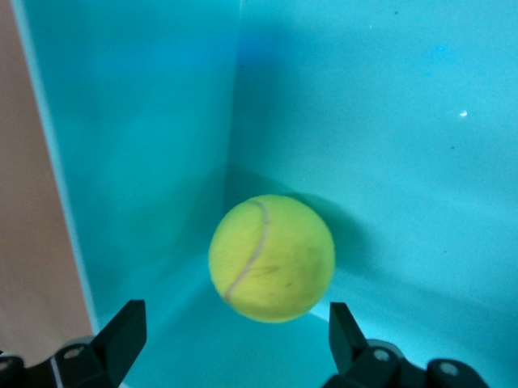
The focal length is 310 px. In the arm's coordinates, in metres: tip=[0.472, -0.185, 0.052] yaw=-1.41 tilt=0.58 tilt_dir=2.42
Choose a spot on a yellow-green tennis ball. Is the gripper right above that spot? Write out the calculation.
Yellow-green tennis ball: at (272, 246)
Where the gripper would land: (240, 309)
Error right in the picture ≈ 0.015 m
Error up in the picture ≈ 0.040 m
Picture right, in the arm's axes = (cos(yaw), sin(yaw)) = (cos(-1.41), sin(-1.41)) = (0.160, -0.987)
Picture up, in the arm's axes = (-sin(yaw), cos(yaw)) = (0.987, 0.160)
Move = error right × picture right + error up × picture up = 0.015 × (0.160, -0.987) + 0.040 × (0.987, 0.160) = (0.042, -0.008) m
Goal = tip + move = (0.472, -0.185) + (0.042, -0.008) = (0.514, -0.193) m
Length of the move = √(0.042² + (-0.008)²) = 0.043 m
Lined up (within 0.02 m)? 0.043 ≥ 0.02, so no
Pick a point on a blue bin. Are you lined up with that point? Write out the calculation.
Blue bin: at (369, 109)
Where the gripper would land: (240, 309)
Error right in the picture ≈ 0.043 m
Error up in the picture ≈ 0.096 m
Picture right, in the arm's axes = (cos(yaw), sin(yaw)) = (cos(-1.41), sin(-1.41)) = (0.160, -0.987)
Picture up, in the arm's axes = (-sin(yaw), cos(yaw)) = (0.987, 0.160)
Move = error right × picture right + error up × picture up = 0.043 × (0.160, -0.987) + 0.096 × (0.987, 0.160) = (0.102, -0.027) m
Goal = tip + move = (0.472, -0.185) + (0.102, -0.027) = (0.574, -0.212) m
Length of the move = √(0.102² + (-0.027)²) = 0.106 m
Lined up (within 0.02 m)? 0.106 ≥ 0.02, so no
